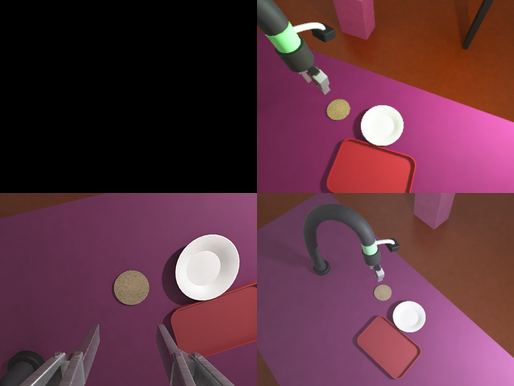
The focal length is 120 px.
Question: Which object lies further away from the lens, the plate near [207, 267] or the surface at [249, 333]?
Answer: surface at [249, 333]

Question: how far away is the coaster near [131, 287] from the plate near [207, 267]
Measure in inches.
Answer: 7.7

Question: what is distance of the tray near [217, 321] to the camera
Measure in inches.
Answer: 13.9

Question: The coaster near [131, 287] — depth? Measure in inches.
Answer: 12.4

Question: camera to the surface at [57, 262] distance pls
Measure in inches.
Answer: 11.6

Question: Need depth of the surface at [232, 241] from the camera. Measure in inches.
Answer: 11.9

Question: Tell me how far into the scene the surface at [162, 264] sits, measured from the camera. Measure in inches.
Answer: 12.1

